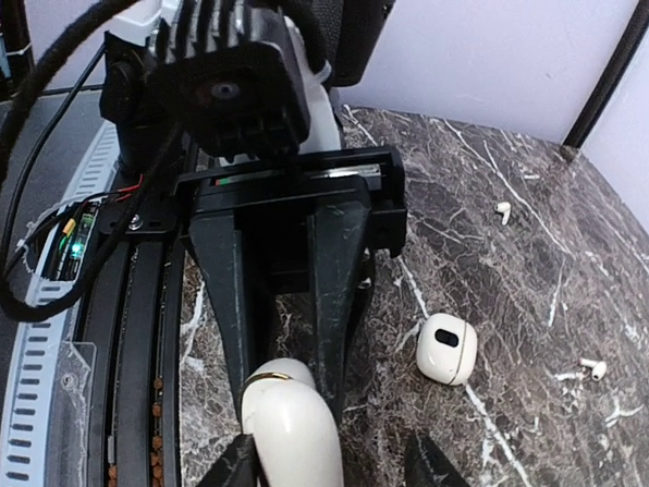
**Question:** Along the gripper's pointing direction, would the white earbud at (598, 367) lie beyond a 10 cm advance?
**Answer:** yes

**Question:** Which way is the white earbud at (598, 367) from the gripper, left or right?
**Answer:** right

